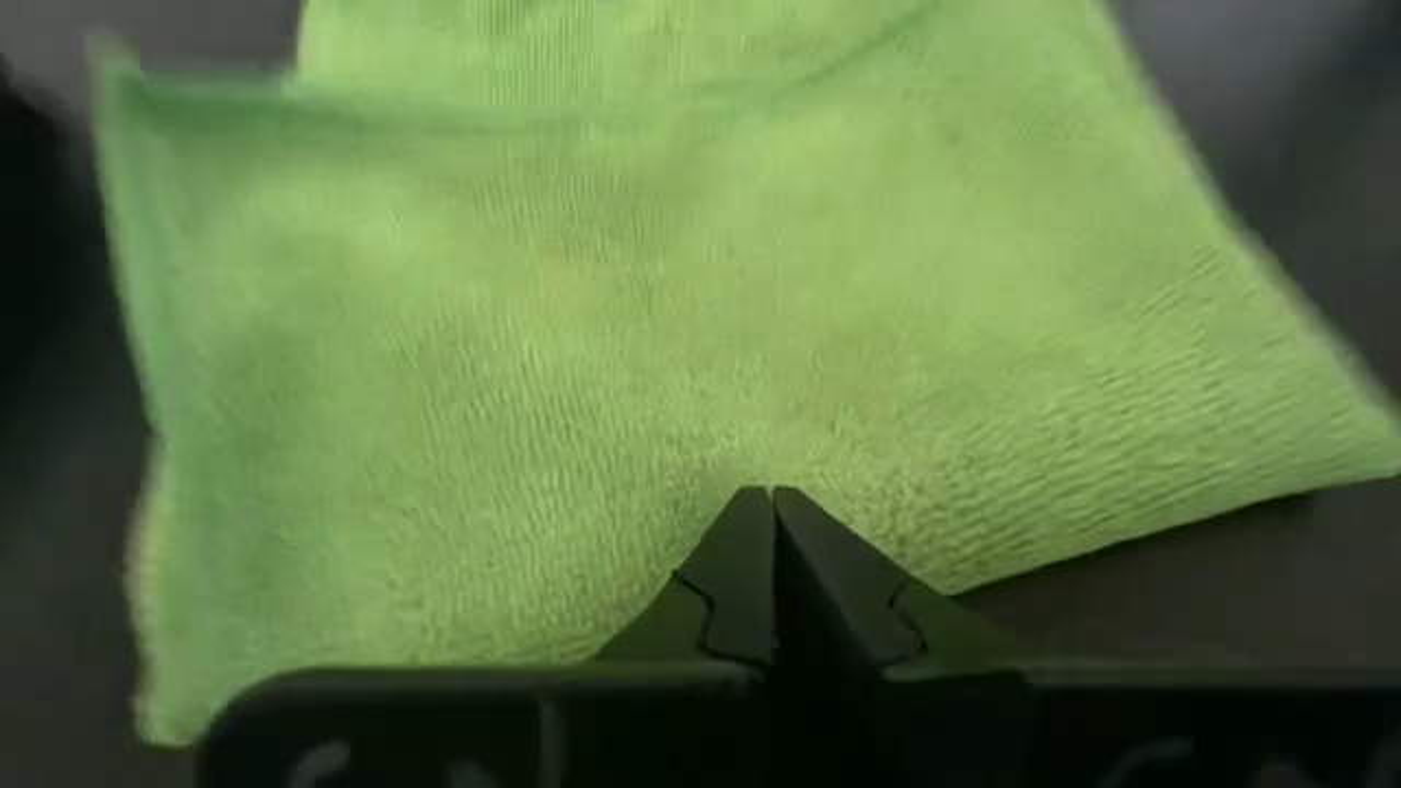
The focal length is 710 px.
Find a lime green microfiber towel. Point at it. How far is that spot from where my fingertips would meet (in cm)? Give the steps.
Where the fingertips would meet: at (772, 525), depth ≈ 11.0 cm
Lime green microfiber towel: at (725, 329), depth ≈ 13.9 cm
Forward = object depth − fingertip depth = 13.9 − 11.0 = 2.9 cm
Right of the fingertips ≈ -0.6 cm
Down from the fingertips ≈ -3.3 cm
Distance = √(forward² + right² + down²) = √(2.9² + (-0.6)² + (-3.3)²) = 4.4 cm
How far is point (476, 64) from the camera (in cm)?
17.2
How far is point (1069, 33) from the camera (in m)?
0.168
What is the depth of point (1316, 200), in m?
0.160
